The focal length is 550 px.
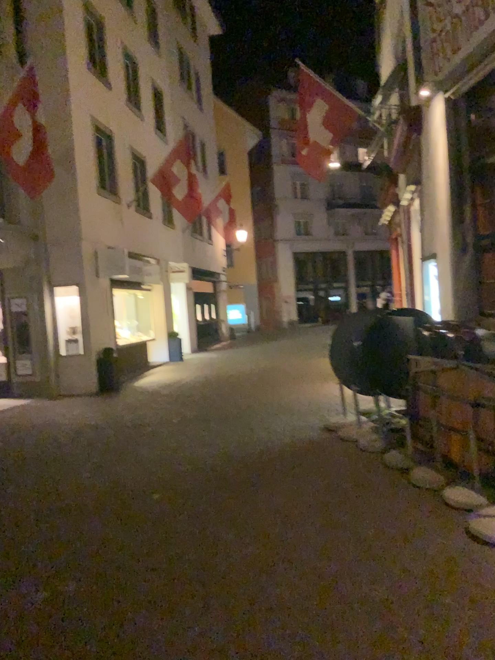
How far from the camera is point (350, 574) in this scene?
285 cm

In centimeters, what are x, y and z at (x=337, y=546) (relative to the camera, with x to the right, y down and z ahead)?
(53, 129, 317)

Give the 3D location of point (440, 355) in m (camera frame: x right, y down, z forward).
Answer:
(1.59, 0.27, 4.49)

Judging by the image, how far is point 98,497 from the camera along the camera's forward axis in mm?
4559

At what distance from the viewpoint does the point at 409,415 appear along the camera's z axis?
475 cm

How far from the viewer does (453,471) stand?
3859mm

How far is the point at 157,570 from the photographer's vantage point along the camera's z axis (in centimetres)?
318

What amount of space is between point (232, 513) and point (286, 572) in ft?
3.11

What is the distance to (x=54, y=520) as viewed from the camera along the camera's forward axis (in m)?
4.16

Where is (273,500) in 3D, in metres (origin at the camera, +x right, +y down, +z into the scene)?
(0.20, 1.29, 4.00)

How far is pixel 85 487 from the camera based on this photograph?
4.87 meters

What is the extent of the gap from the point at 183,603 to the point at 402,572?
1.13 m

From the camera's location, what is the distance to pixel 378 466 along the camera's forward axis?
4.38m

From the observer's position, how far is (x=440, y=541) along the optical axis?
307cm
